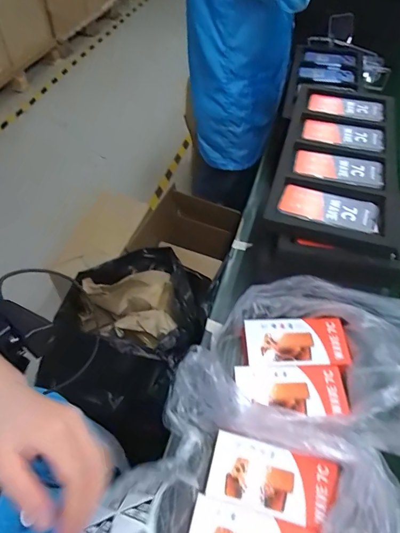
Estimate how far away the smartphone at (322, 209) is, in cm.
66.2
